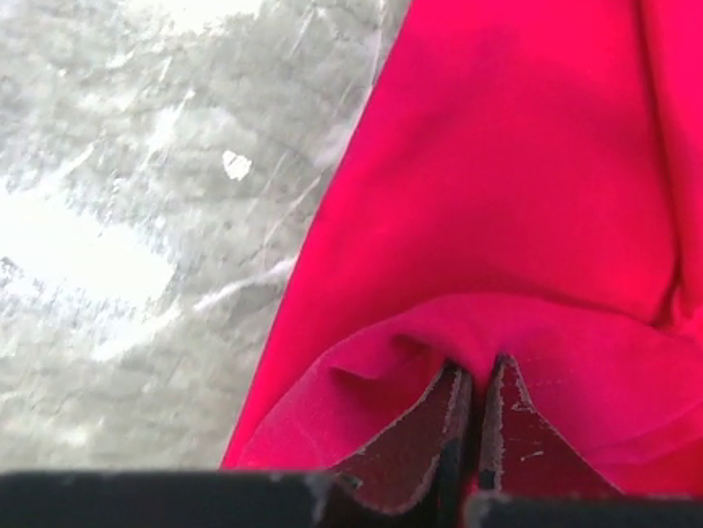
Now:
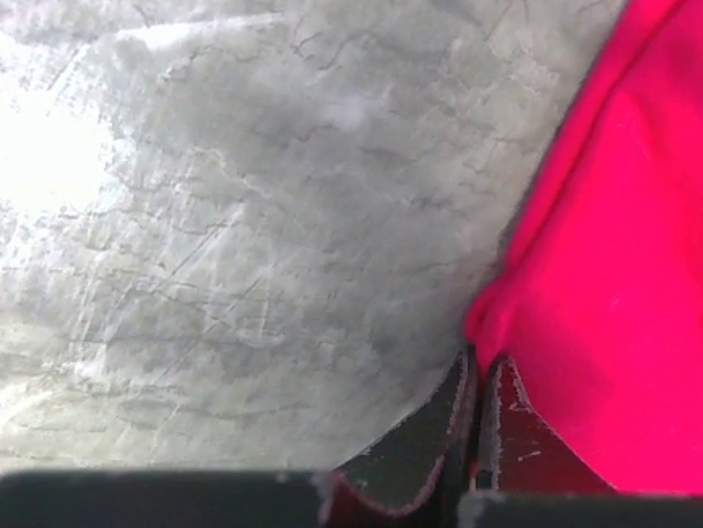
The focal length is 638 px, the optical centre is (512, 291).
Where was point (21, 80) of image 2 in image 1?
out of view
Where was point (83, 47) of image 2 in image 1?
out of view
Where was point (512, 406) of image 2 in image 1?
on the gripper
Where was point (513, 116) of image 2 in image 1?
[200, 420]
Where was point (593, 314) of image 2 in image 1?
out of view
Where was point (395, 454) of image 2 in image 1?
on the gripper
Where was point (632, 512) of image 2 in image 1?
on the gripper
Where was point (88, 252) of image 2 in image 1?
out of view
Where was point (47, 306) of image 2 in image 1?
out of view
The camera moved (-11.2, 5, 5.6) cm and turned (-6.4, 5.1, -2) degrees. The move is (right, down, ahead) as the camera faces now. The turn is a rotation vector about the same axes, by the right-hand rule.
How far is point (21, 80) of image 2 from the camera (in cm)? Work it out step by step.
Same point in image 1: out of view, so can't triangulate
Depth by eye ≈ 9.6 cm
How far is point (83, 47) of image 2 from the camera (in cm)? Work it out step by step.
Same point in image 1: out of view, so can't triangulate
Depth by eye ≈ 9.7 cm
